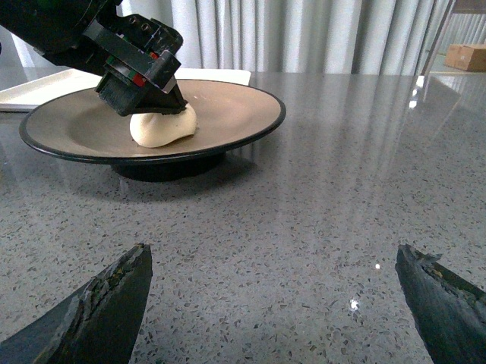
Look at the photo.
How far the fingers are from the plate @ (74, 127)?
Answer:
~0.243 meters
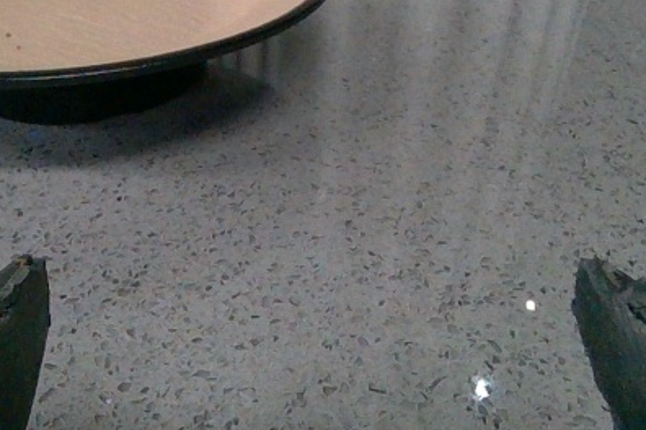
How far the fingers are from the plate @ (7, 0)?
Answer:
~0.267 meters
